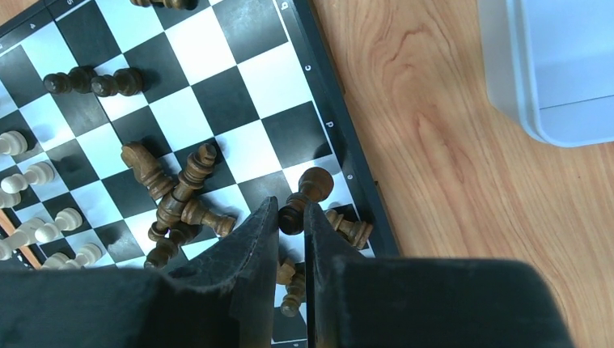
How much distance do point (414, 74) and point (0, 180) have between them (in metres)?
0.304

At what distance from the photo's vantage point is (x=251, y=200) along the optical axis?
216 millimetres

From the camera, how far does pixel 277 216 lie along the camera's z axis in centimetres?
13.3

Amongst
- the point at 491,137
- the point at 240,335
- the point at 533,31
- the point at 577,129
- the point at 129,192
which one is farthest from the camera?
the point at 129,192

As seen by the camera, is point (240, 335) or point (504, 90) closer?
point (240, 335)

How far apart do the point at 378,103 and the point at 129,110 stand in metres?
0.150

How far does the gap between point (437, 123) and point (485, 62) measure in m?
0.038

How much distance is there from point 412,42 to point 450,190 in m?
0.087

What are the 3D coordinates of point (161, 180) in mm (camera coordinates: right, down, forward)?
(-88, 4, 210)

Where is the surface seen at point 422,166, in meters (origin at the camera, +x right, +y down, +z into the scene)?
(0.067, -0.005, 0.201)

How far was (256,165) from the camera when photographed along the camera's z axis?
0.205m

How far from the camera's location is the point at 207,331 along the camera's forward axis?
0.177 ft

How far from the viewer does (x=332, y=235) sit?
0.327ft

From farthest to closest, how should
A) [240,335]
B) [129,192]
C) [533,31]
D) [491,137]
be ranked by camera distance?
[129,192] → [491,137] → [533,31] → [240,335]

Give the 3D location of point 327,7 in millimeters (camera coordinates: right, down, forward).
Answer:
(11, -87, 179)

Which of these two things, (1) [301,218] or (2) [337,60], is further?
(2) [337,60]

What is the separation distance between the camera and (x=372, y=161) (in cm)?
20.6

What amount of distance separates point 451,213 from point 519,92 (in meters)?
0.097

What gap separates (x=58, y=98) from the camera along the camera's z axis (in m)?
0.218

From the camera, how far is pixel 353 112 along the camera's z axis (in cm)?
19.7

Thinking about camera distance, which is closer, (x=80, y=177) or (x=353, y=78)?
(x=353, y=78)

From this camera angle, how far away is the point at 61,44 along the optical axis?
203mm

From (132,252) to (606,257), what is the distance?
30.6 cm
